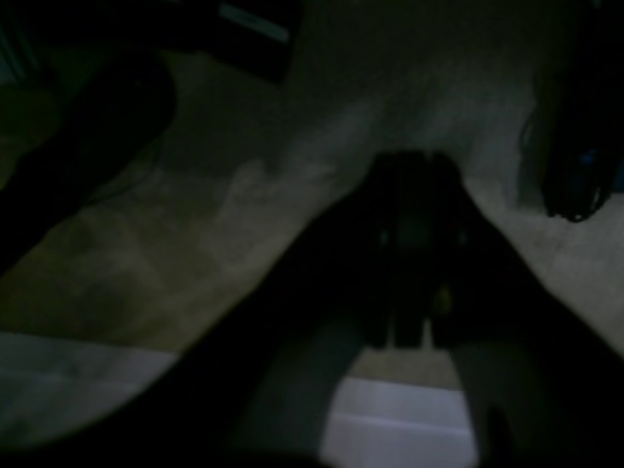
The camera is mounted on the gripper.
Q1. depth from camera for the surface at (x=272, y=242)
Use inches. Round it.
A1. That's 35 inches.

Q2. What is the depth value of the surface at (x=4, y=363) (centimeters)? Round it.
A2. I'd estimate 118 centimeters.

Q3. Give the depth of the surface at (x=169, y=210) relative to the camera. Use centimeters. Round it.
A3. The surface at (x=169, y=210) sits about 89 centimeters away.

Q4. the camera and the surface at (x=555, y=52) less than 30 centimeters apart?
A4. no

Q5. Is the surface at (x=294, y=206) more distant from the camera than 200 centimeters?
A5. no

